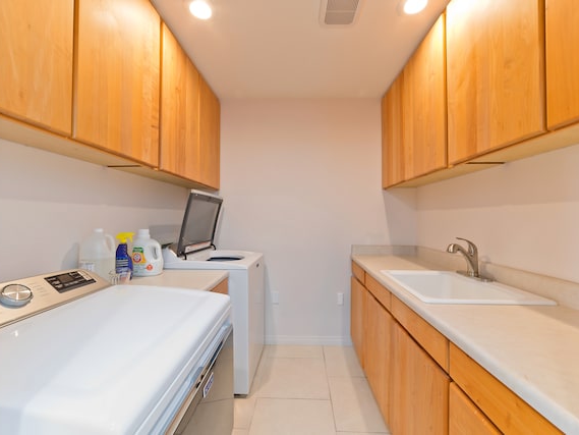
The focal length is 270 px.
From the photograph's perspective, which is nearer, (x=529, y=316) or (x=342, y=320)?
(x=529, y=316)

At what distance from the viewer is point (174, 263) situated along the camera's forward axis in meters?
1.88

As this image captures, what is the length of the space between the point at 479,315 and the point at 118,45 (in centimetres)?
185

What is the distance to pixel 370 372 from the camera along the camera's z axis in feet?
6.09

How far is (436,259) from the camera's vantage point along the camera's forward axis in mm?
2185

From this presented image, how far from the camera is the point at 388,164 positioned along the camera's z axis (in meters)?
2.43

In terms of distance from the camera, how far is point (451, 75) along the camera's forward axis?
1.40m

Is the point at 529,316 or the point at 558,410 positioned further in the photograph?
the point at 529,316

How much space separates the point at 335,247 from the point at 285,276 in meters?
0.57

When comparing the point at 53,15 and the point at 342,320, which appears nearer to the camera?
the point at 53,15

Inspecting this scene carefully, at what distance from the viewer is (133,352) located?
63 centimetres

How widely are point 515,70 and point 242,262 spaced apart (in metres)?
1.80

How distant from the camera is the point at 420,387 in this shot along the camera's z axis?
1102 mm

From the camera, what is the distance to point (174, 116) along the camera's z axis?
1.77m

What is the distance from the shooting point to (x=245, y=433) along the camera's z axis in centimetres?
159

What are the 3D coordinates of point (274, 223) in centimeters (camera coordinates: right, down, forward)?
(-15, 6, 271)

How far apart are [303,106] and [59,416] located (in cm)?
270

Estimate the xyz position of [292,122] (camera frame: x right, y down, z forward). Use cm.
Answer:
(3, -93, 270)

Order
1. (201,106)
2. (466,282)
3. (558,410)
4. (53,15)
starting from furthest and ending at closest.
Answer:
(201,106), (466,282), (53,15), (558,410)

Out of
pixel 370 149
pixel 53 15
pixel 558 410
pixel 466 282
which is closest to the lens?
pixel 558 410

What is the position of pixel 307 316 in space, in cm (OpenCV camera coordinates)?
(18, 97, 268)

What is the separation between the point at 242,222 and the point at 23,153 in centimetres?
172

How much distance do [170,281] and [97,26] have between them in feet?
3.89
